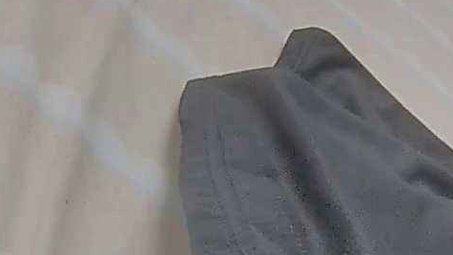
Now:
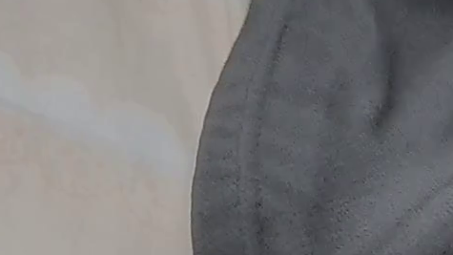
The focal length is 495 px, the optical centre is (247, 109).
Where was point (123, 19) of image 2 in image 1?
out of view
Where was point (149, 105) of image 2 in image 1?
out of view
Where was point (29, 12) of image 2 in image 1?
out of view
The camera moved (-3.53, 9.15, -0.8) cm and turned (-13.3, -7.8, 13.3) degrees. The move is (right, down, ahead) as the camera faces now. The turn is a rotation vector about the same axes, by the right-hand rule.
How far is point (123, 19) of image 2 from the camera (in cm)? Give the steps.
Same point in image 1: out of view, so can't triangulate
Estimated depth ≈ 17.3 cm
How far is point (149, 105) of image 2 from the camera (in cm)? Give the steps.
Same point in image 1: out of view, so can't triangulate
Estimated depth ≈ 15.9 cm
